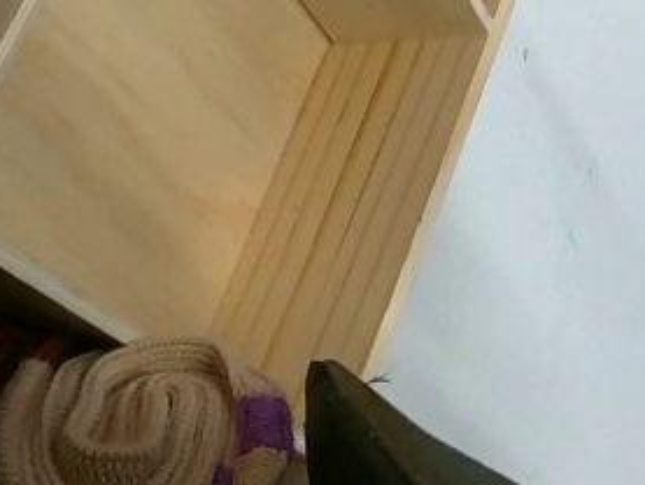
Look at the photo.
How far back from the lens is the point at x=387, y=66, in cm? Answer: 24 centimeters.
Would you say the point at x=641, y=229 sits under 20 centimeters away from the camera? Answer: No.
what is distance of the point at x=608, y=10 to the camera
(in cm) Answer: 41 centimeters.
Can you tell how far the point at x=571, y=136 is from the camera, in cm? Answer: 39 centimeters.
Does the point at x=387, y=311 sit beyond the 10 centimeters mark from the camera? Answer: Yes.
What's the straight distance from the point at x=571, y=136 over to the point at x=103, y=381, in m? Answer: 0.30 meters.
